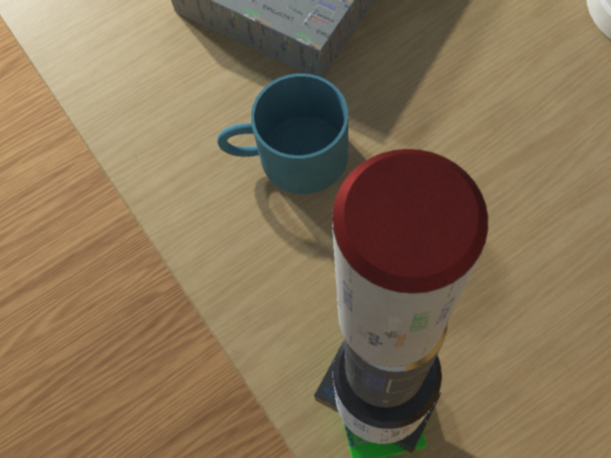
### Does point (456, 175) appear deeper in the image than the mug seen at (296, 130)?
No.

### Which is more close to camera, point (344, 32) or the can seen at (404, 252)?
The can seen at (404, 252).

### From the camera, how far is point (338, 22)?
28.9 inches.

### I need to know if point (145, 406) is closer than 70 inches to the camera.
Yes.

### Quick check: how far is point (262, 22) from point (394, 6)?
6.3 inches.

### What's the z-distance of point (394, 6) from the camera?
31.7 inches.

